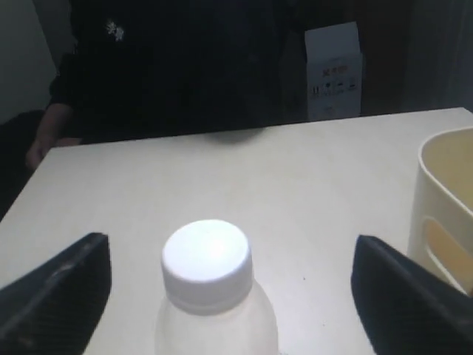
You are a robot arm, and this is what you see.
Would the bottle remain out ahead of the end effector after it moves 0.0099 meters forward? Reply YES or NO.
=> YES
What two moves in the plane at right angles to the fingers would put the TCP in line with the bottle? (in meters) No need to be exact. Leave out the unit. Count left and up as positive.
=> 0.01, -0.04
